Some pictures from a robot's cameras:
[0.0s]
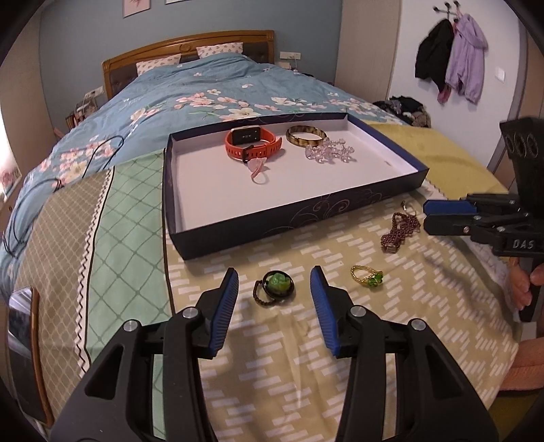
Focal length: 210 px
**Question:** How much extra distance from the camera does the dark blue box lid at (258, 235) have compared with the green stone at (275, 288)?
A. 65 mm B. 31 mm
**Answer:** B. 31 mm

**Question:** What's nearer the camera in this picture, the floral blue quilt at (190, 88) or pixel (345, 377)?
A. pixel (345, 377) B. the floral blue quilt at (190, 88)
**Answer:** A. pixel (345, 377)

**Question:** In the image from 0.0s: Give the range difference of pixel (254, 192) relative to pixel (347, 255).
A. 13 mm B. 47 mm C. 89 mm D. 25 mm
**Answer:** B. 47 mm

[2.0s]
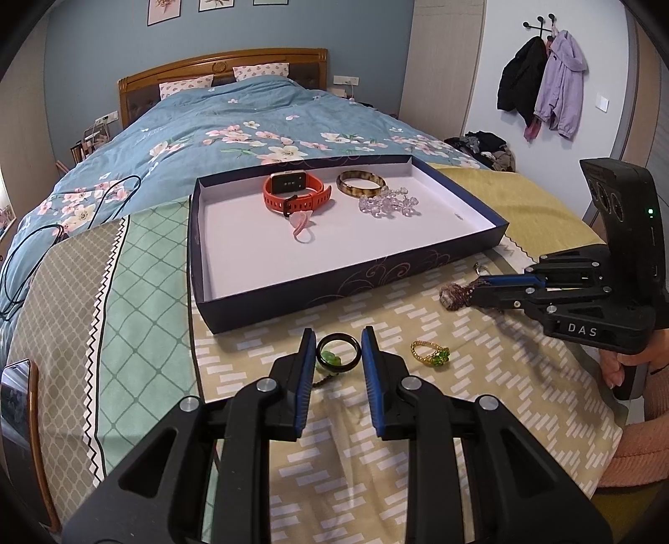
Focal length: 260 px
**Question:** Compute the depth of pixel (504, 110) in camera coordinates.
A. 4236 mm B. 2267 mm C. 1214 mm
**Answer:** C. 1214 mm

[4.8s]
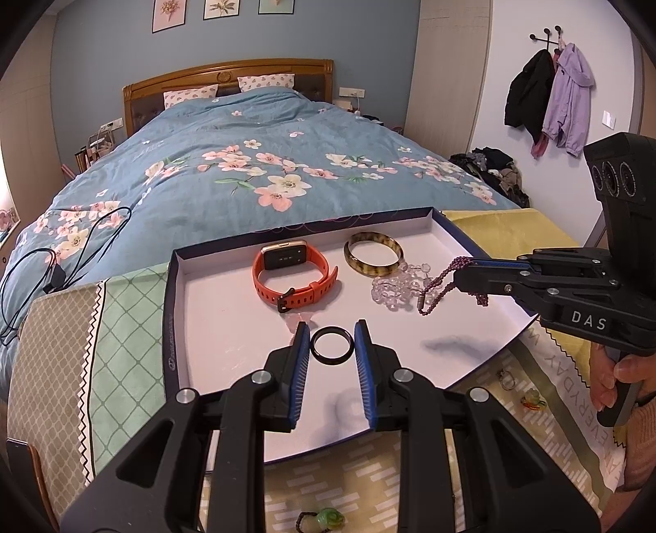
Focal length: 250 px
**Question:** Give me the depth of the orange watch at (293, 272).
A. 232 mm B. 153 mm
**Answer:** A. 232 mm

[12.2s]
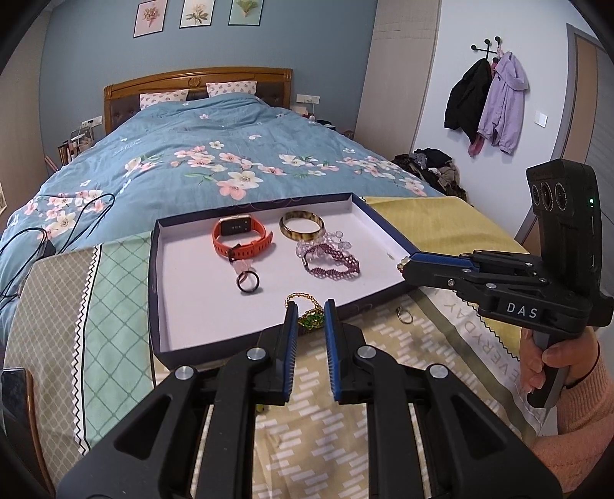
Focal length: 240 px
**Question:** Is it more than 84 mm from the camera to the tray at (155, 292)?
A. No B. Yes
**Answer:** B. Yes

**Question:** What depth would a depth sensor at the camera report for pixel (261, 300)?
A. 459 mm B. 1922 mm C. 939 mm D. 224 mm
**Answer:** D. 224 mm

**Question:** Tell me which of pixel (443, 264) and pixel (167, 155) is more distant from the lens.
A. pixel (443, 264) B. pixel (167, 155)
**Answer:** B. pixel (167, 155)

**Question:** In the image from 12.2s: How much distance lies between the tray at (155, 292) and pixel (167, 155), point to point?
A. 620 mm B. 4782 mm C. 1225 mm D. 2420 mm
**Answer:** A. 620 mm

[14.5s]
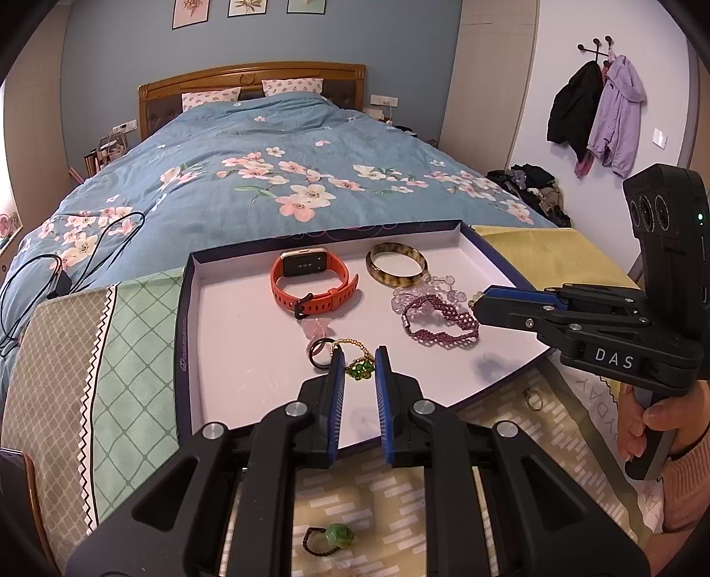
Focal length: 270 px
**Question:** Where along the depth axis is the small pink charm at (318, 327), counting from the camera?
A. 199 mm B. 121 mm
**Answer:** A. 199 mm

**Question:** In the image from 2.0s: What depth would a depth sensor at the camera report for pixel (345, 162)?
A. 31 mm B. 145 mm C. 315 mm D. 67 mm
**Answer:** C. 315 mm

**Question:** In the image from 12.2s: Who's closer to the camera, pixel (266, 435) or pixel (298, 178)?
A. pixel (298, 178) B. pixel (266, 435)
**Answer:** B. pixel (266, 435)

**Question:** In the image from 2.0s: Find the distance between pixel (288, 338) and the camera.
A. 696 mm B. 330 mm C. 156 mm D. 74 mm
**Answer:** C. 156 mm

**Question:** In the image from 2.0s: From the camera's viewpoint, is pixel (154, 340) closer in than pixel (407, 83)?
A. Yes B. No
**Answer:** A. Yes

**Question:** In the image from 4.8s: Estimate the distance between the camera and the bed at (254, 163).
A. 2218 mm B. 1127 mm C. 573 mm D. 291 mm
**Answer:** C. 573 mm

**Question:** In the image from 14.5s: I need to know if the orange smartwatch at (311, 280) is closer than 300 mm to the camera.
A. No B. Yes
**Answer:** B. Yes

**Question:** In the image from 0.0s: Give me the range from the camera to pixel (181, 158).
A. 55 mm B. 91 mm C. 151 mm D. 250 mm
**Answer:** D. 250 mm

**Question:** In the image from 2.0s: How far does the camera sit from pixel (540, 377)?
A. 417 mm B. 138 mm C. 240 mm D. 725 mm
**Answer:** B. 138 mm

